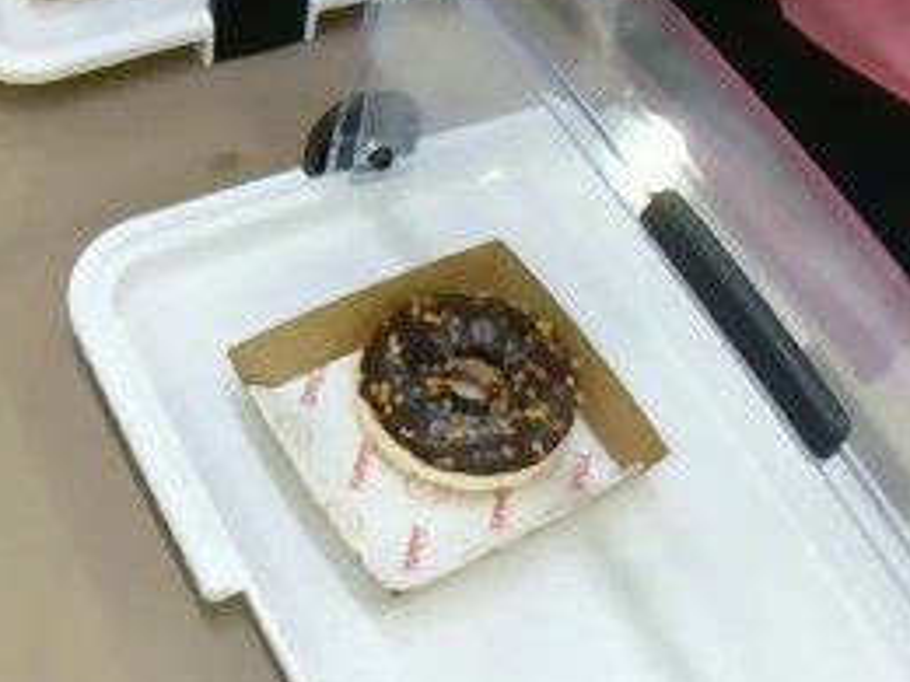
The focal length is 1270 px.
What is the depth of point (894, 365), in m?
0.368
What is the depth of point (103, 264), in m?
0.533
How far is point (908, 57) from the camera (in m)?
0.703
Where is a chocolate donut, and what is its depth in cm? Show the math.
Location: (467, 386)
Endpoints: (358, 391), (575, 391)
Apparent size = 575 - 358 = 217 px
Actual size: about 9.1 cm
Distance = focal length * actual size / apparent size = 1270 * 9.1 / 217 = 53.3 cm
